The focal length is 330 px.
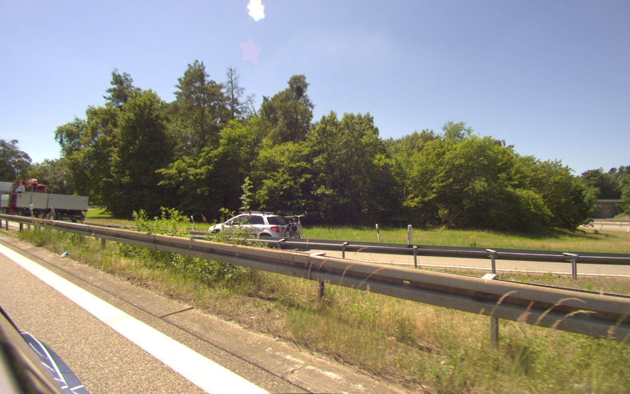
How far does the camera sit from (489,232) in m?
32.5

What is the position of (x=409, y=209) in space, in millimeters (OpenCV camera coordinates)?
(10089, 1317, 33302)

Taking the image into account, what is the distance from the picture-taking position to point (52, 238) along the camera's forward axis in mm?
10704

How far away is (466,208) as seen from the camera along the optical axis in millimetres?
33593

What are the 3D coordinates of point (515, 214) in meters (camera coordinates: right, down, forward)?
(20.95, 1.88, 33.44)

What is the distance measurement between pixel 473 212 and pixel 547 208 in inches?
298

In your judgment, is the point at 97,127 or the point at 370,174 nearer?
the point at 370,174

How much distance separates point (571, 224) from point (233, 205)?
4715 cm

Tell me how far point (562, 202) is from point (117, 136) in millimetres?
51526

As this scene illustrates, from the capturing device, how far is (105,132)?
39.3m

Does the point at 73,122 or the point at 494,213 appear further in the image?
the point at 73,122

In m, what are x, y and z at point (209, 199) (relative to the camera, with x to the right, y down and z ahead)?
(-10.97, 0.35, 35.76)

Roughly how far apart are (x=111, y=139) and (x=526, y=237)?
46.3 metres

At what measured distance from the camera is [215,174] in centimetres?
3525

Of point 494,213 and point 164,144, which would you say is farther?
point 164,144

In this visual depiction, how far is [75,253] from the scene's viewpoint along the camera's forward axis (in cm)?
846

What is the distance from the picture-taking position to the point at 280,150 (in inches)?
1450

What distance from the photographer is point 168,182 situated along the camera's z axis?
33.2 metres

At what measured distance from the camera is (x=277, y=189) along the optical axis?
32.8 metres

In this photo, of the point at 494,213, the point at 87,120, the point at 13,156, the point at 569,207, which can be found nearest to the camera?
the point at 494,213

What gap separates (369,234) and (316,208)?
9701mm

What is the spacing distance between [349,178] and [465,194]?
1553 cm

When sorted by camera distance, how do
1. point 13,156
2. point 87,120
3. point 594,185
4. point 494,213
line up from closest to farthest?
point 494,213 < point 87,120 < point 594,185 < point 13,156
